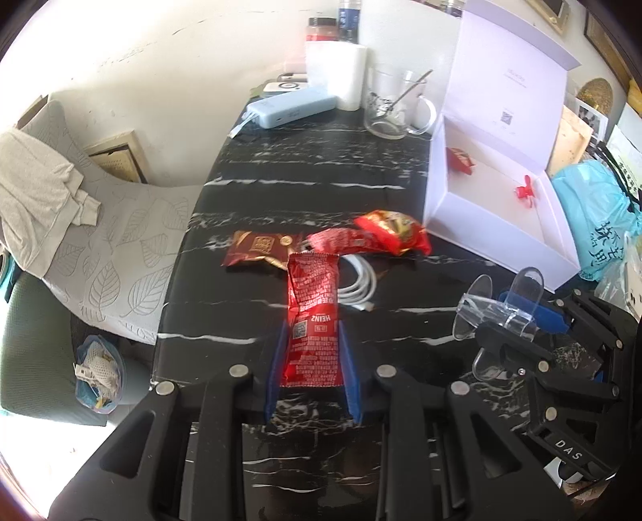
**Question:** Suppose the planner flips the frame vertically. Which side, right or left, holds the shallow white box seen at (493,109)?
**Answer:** right

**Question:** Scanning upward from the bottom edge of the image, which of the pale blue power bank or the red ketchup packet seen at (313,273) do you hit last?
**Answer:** the pale blue power bank

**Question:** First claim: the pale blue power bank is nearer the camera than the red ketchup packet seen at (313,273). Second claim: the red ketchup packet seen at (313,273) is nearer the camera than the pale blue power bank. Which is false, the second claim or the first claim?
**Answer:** the first claim

